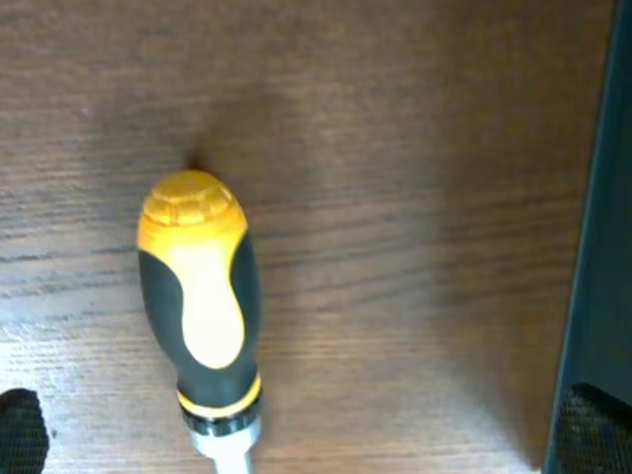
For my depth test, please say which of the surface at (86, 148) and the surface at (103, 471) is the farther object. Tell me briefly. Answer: the surface at (103, 471)
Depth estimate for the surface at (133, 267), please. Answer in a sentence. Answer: I'd say 158 millimetres.
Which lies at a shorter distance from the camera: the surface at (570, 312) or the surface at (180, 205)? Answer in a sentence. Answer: The surface at (180, 205) is nearer the lens.
